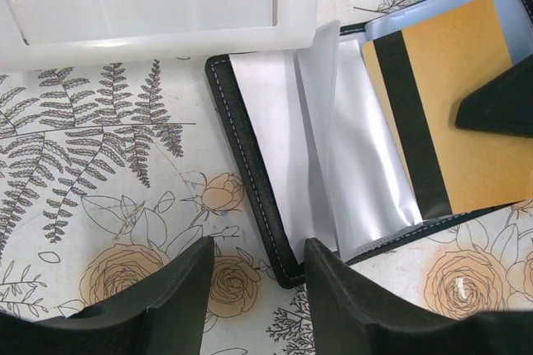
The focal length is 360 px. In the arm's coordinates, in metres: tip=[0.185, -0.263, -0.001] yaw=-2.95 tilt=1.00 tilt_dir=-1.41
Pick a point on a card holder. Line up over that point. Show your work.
Card holder: pixel (242, 138)
Where the gripper would land: (259, 247)
Error right in the image ≈ -0.008 m
Error up in the image ≈ 0.047 m
Image right, in the arm's axes = (cos(yaw), sin(yaw)) = (cos(-2.95), sin(-2.95)) = (-0.982, -0.190)
Image up, in the arm's axes = (-sin(yaw), cos(yaw)) = (0.190, -0.982)
Move = error right × image right + error up × image up = -0.008 × (-0.982, -0.190) + 0.047 × (0.190, -0.982) = (0.017, -0.045) m
New position = tip + move = (0.185, -0.263) + (0.017, -0.045) = (0.202, -0.308) m
Distance to move = √(0.017² + (-0.045)²) = 0.048 m
Lined up before the move (within 0.02 m)? 0.048 ≥ 0.02, so no
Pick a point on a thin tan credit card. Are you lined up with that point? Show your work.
Thin tan credit card: pixel (473, 170)
Where the gripper would land: (259, 247)
Error right in the image ≈ 0.090 m
Error up in the image ≈ 0.032 m
Image right, in the arm's axes = (cos(yaw), sin(yaw)) = (cos(-2.95), sin(-2.95)) = (-0.982, -0.190)
Image up, in the arm's axes = (-sin(yaw), cos(yaw)) = (0.190, -0.982)
Move = error right × image right + error up × image up = 0.090 × (-0.982, -0.190) + 0.032 × (0.190, -0.982) = (-0.082, -0.049) m
New position = tip + move = (0.185, -0.263) + (-0.082, -0.049) = (0.103, -0.312) m
Distance to move = √((-0.082)² + (-0.049)²) = 0.096 m
Lined up (within 0.02 m)? 0.096 ≥ 0.02, so no
